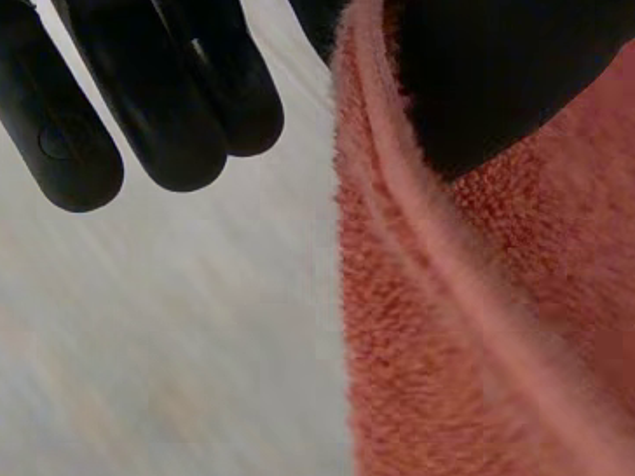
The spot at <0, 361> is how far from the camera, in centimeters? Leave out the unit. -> 50.0
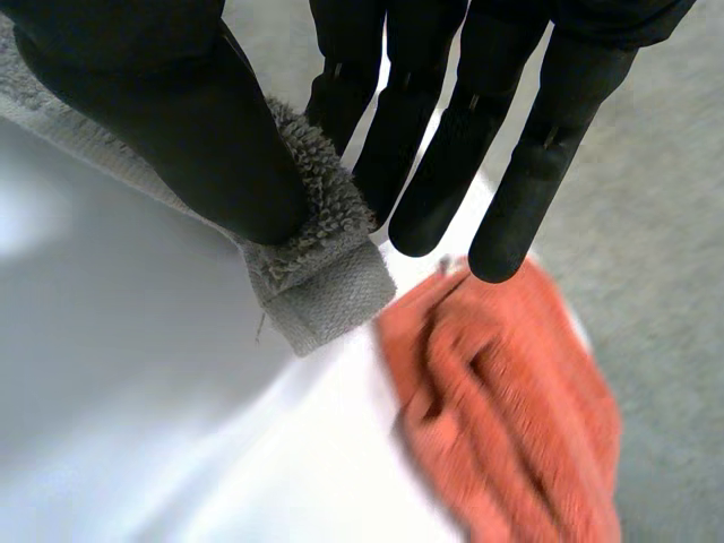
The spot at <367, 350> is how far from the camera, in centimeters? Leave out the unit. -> 25.5
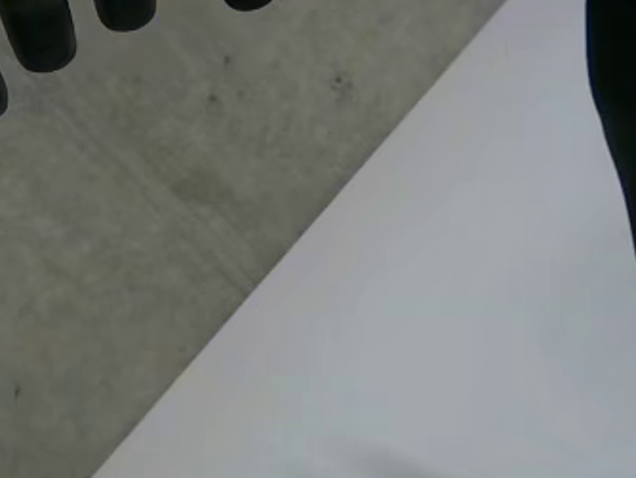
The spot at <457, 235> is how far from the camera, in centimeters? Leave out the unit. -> 50.8
